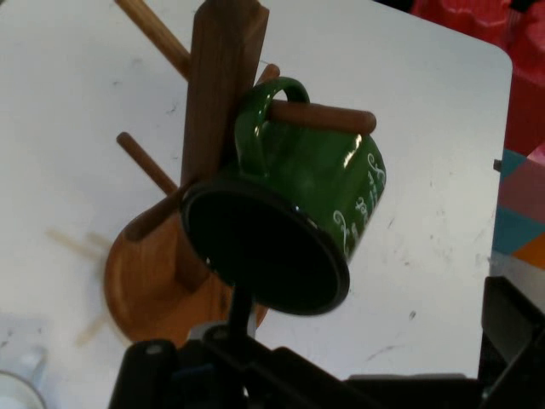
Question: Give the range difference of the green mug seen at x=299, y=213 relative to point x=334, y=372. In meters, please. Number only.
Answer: -0.238

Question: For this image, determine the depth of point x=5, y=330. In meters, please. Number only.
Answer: 0.433

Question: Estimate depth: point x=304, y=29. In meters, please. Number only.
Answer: 0.655

